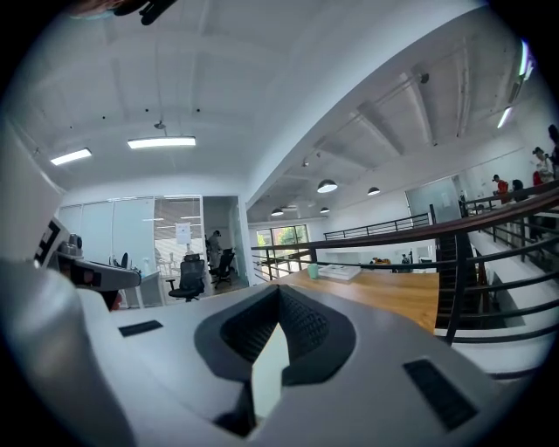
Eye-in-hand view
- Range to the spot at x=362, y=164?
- 5.008 meters or so.
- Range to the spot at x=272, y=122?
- 2.006 meters or so.
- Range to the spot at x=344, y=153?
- 4.206 meters or so.
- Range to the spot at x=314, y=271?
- 0.873 meters or so.
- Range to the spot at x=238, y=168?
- 3.377 meters or so.
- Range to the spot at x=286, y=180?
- 5.558 meters or so.
